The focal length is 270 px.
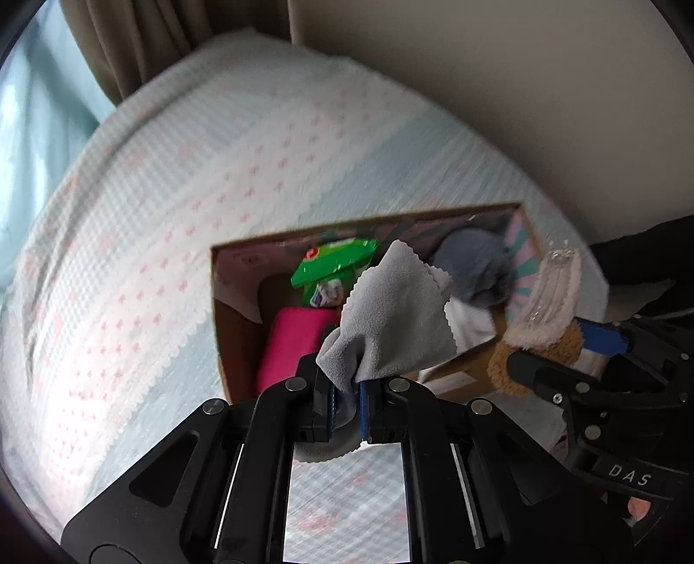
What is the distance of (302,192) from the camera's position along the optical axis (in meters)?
0.341

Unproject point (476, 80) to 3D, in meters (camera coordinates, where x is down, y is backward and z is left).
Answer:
(-0.384, -0.408, -0.266)

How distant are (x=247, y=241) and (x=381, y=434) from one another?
0.192 meters

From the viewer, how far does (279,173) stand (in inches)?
13.66

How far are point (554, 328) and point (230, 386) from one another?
0.762 ft

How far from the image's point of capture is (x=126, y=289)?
293 millimetres

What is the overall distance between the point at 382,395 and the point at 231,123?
452mm

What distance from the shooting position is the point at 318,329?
236 mm

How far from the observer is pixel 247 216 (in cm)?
32.9

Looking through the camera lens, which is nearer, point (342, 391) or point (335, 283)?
point (342, 391)

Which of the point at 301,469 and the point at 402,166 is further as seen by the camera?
the point at 402,166

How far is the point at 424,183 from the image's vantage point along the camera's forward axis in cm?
35.3

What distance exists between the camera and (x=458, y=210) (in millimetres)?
231

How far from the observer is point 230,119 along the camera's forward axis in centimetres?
37.3

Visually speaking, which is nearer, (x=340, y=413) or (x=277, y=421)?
(x=277, y=421)

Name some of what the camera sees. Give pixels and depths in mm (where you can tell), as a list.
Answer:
- open cardboard box (224,330): 206 mm
- pale patterned bedspread (174,195): 331 mm
- grey cloth (399,313)

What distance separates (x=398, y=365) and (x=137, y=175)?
491 millimetres

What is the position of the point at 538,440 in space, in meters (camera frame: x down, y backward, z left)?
(0.258, -0.255, -0.284)
